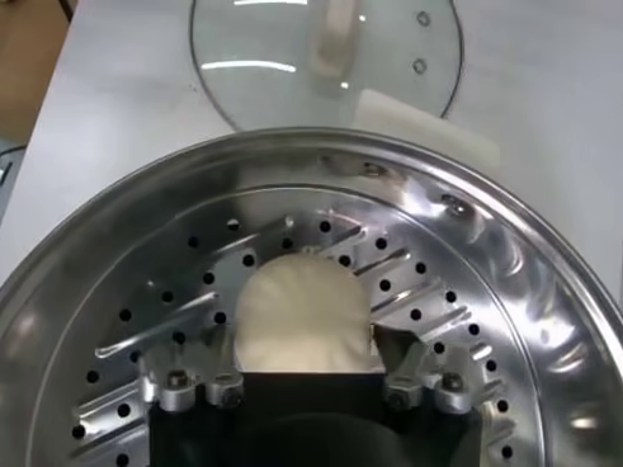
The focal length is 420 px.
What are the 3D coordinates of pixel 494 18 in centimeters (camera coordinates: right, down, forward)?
(19.6, -23.2, 46.9)

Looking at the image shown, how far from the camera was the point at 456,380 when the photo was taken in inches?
6.32

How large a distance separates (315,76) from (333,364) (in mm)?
301

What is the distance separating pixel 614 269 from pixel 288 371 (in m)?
0.381

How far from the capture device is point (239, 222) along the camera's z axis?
24.1cm

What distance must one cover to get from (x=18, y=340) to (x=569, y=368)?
25.2 centimetres

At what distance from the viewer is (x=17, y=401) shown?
0.599 ft

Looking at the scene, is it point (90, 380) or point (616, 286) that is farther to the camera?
point (616, 286)

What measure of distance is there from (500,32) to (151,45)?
1.206ft

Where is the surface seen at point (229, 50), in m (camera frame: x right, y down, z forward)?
(-0.083, -0.183, 0.417)

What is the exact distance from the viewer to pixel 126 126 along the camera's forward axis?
0.390 metres

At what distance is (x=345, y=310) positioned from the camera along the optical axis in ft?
0.699

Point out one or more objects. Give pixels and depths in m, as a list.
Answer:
- perforated tray [124, 317]: 0.227 m

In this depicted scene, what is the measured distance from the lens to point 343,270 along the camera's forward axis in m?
0.233

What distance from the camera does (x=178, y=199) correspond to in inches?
8.21

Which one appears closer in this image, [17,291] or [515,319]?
[17,291]

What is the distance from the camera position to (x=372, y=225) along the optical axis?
9.72 inches

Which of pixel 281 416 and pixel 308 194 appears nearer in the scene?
pixel 281 416
